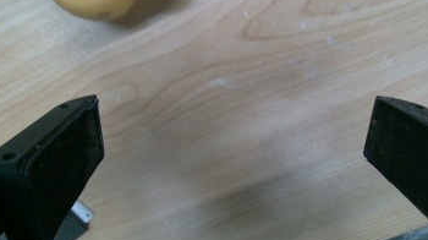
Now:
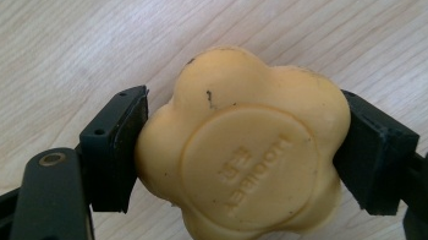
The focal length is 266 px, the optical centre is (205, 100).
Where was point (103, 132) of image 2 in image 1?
on the gripper
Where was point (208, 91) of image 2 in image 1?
moved
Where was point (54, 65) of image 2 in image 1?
out of view
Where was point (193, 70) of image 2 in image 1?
moved
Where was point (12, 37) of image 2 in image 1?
out of view
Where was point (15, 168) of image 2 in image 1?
out of view
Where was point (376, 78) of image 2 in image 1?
out of view
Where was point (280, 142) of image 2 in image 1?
out of view
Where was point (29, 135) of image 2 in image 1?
out of view
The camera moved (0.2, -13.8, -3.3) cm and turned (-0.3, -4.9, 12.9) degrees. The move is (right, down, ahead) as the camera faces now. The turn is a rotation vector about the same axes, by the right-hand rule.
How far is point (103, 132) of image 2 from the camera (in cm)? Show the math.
In image 1: it moves with the camera, so can't triangulate
Depth by eye: about 6.6 cm
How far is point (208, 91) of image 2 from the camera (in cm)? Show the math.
In image 1: it moved, so can't triangulate
Depth by eye: about 5.9 cm
